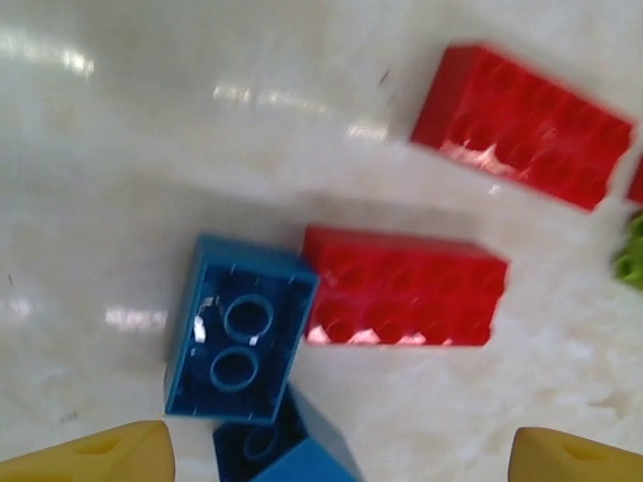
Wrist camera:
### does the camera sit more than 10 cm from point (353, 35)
yep

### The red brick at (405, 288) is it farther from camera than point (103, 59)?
yep

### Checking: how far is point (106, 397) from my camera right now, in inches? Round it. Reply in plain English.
Looking through the camera, point (106, 397) is about 6 in away.

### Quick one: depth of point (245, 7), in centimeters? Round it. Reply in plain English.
Along the camera's viewing axis, point (245, 7) is 14 cm out.

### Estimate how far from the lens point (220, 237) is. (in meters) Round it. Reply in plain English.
Relative to the camera, point (220, 237) sits at a depth of 0.15 m.

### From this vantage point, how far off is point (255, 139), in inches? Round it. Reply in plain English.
Relative to the camera, point (255, 139) sits at a depth of 6 in.

